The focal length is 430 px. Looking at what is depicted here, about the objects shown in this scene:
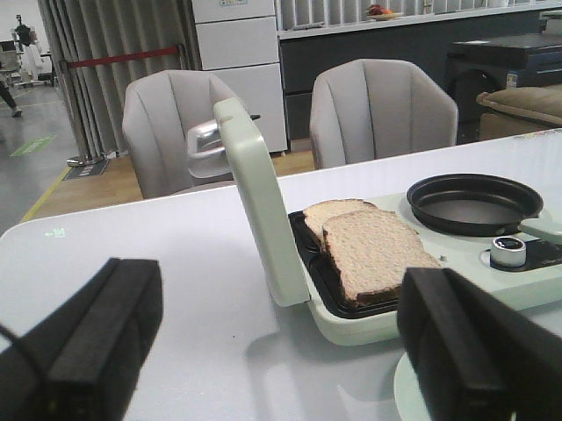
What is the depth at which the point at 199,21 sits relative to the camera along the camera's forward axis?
3042 millimetres

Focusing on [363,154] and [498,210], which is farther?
[363,154]

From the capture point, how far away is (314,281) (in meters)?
0.467

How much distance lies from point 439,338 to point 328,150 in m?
1.285

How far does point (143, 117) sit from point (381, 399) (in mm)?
1420

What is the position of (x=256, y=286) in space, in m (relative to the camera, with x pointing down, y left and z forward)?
(0.126, 0.033, 0.569)

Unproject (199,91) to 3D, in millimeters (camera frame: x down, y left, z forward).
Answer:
(-392, 323, 1701)

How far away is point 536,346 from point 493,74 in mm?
2266

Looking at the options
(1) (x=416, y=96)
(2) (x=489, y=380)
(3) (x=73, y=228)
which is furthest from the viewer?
(1) (x=416, y=96)

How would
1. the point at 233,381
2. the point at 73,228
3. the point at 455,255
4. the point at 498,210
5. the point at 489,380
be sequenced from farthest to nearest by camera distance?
the point at 73,228 → the point at 498,210 → the point at 455,255 → the point at 233,381 → the point at 489,380

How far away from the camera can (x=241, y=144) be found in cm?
34.8

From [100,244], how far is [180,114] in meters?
1.059

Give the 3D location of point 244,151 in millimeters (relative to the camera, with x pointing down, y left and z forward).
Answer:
(-32, 30, 342)

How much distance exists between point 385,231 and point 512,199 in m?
0.229

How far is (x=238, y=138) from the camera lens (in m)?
0.358

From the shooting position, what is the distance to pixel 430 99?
1373 millimetres

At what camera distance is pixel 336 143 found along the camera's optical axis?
1386 mm

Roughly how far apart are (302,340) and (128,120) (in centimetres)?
127.9

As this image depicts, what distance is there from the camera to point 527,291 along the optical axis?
1.413ft

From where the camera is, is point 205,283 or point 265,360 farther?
point 205,283

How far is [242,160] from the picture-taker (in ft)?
1.109

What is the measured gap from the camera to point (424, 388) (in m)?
0.091

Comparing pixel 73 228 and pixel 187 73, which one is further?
pixel 187 73
